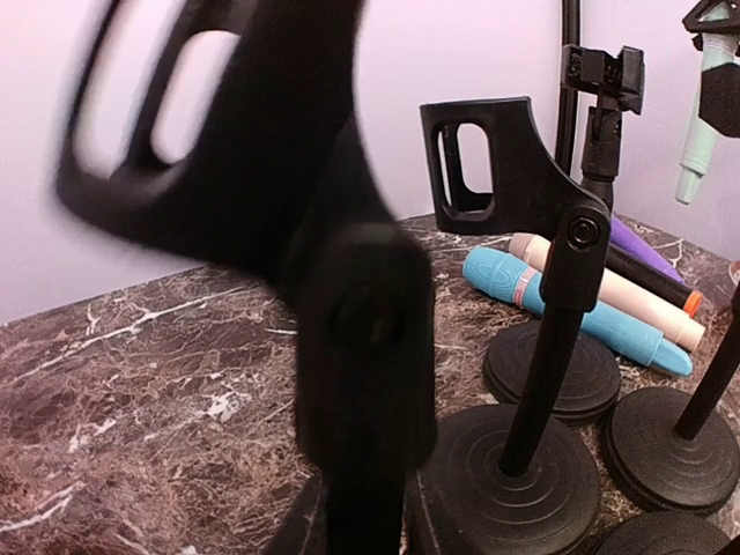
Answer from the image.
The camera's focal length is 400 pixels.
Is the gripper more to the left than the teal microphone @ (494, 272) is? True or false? True.
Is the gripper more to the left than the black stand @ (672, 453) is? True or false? True.
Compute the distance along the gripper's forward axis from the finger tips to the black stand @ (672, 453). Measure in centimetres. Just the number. 5.2
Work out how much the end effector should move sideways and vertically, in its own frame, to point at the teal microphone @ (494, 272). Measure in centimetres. right: 12.1 / down: 5.2
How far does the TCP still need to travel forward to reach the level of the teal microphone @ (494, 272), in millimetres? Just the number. 267
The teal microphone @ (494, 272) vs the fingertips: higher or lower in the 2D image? Higher.
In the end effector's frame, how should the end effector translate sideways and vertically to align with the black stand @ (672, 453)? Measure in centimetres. right: 18.5 / down: 7.8
